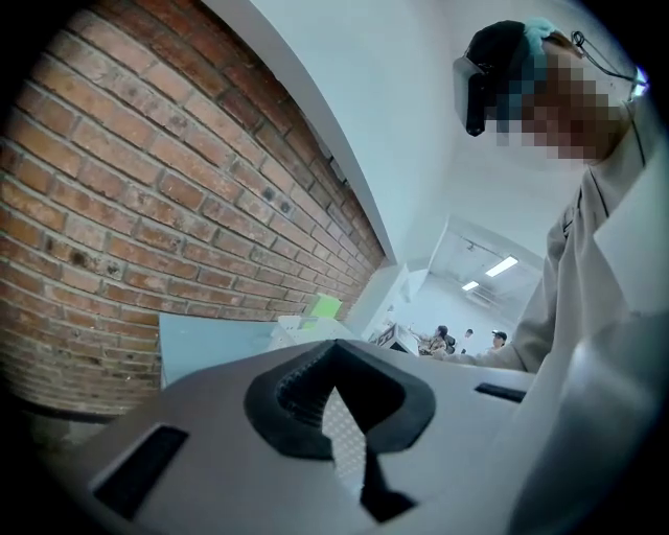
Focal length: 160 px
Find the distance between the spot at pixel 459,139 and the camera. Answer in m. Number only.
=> 1.26
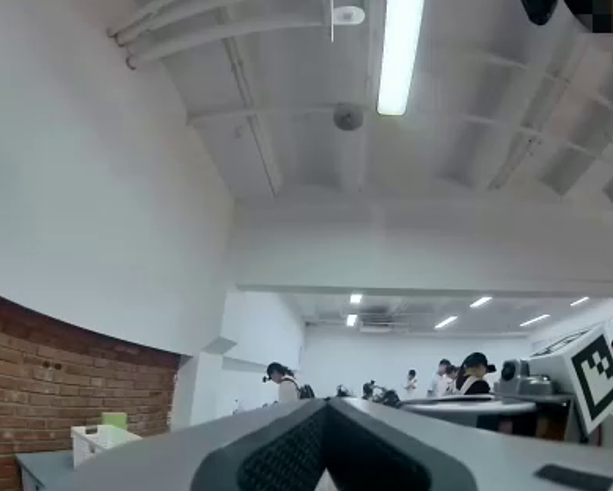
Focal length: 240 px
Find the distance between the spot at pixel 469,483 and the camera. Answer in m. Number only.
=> 0.03
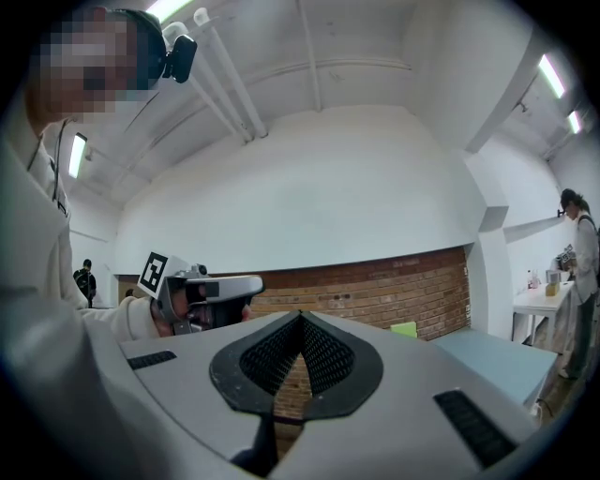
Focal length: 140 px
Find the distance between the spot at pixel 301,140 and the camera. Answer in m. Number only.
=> 1.14
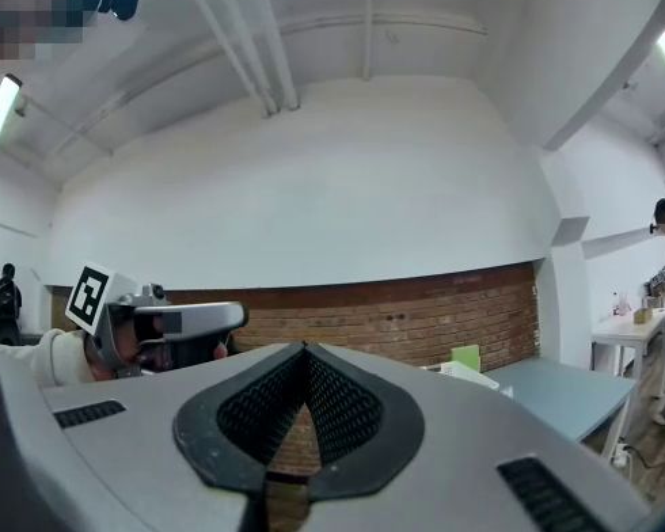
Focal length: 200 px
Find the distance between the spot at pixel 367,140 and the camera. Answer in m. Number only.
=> 1.24
